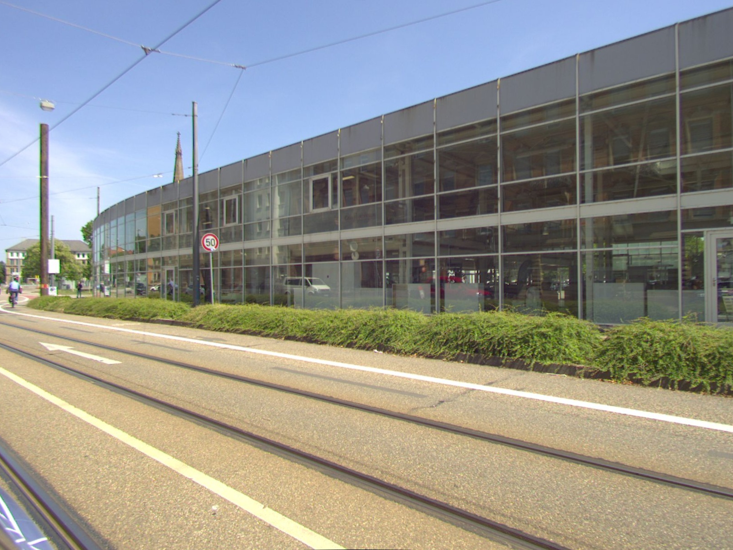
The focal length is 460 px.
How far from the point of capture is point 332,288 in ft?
59.9

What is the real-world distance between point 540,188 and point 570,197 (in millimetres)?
1845

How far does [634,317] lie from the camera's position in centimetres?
1188

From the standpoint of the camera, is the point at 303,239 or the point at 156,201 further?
the point at 156,201

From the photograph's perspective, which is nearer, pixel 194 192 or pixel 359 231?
pixel 359 231

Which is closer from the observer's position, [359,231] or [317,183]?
[359,231]

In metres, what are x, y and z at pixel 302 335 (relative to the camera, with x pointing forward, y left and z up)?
(11.44, 1.61, -1.47)

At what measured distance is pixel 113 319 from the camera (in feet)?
61.6

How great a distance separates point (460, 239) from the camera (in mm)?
19953

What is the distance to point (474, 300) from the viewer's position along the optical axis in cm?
1421

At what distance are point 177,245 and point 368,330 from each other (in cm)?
1937

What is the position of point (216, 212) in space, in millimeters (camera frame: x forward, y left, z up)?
(25430, 8361, 3383)

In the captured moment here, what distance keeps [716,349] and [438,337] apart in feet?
14.2

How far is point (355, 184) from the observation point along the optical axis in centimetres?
2208

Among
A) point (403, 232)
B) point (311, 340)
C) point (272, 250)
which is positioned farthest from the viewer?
point (272, 250)

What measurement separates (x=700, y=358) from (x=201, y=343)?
32.8 feet

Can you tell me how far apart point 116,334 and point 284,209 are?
871 centimetres

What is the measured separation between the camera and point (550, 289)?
25377 mm

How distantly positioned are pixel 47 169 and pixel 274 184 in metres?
22.8

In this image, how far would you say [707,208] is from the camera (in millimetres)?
10207

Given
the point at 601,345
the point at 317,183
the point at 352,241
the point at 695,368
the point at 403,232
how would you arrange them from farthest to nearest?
the point at 317,183 → the point at 352,241 → the point at 403,232 → the point at 601,345 → the point at 695,368

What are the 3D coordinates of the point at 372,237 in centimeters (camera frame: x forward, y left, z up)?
(1643, -20, 133)

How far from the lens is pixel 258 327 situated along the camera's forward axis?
41.9 ft
